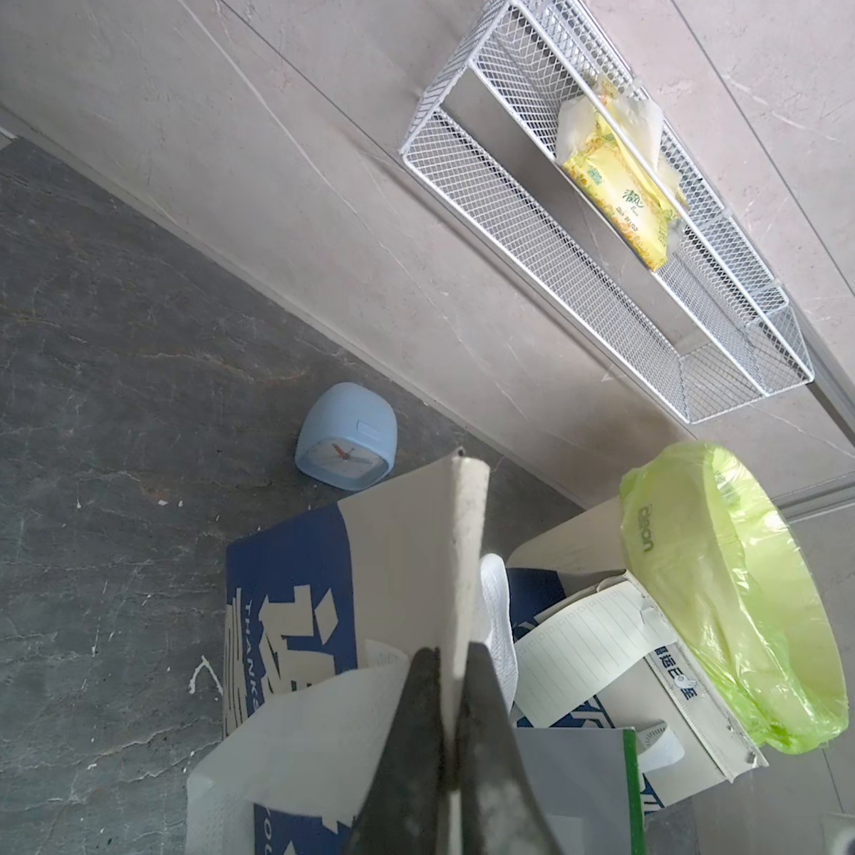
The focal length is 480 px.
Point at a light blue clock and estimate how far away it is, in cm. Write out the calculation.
Location: (345, 449)
Opposite edges: (333, 484), (369, 391)
Apparent size = √((369 - 333)² + (484 - 391)²) = 100 px
Actual size ≈ 11.0 cm
Depth = focal length × actual size / apparent size = 480 × 11.0 / 100 = 52.8 cm
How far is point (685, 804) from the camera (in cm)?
72.2
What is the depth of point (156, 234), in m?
0.54
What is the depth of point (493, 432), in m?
0.78
